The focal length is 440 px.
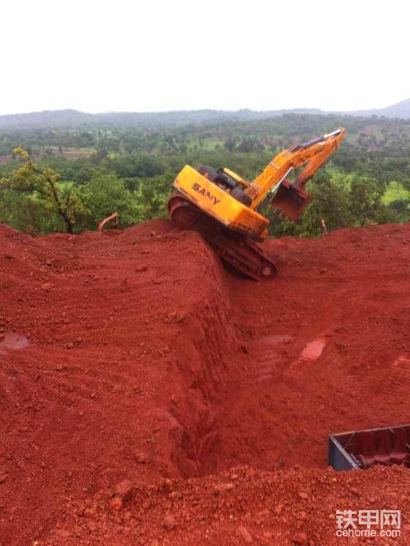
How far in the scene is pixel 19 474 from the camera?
4.46m

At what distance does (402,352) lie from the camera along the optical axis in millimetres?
8555

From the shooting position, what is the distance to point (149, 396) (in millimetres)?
5641

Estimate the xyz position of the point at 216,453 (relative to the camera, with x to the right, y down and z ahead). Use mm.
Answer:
(177, 2695, 6625)

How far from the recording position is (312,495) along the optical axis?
405cm

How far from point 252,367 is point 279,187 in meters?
4.89

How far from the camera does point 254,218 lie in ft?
32.3

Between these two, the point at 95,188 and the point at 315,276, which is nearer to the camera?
the point at 315,276

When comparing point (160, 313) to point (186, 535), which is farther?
point (160, 313)

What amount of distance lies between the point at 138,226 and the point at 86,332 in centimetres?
540

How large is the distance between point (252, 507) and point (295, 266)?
846 centimetres

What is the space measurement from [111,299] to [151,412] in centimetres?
277

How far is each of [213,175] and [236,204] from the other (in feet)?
4.43

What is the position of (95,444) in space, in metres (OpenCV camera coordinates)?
(-1.21, 1.90, 4.91)

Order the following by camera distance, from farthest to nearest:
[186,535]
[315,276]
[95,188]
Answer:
[95,188], [315,276], [186,535]

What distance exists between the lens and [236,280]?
11250 millimetres

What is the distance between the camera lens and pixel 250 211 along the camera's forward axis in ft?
31.7

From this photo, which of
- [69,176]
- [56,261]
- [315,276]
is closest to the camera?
[56,261]

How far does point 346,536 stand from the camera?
354 centimetres

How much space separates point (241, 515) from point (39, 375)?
3.17m

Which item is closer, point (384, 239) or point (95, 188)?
point (384, 239)

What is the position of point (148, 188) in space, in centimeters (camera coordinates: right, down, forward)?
(-240, -364, 1898)

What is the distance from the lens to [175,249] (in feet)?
31.7
